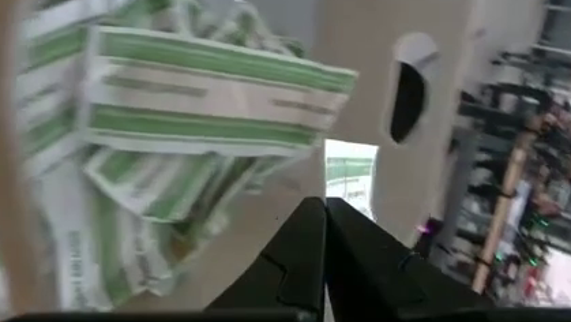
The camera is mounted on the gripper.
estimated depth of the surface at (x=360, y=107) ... 22.9 cm
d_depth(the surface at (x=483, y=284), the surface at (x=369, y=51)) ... 267.5 cm
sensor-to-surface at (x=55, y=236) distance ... 11.8 cm
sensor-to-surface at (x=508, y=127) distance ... 296.9 cm
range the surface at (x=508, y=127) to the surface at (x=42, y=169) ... 327.2 cm
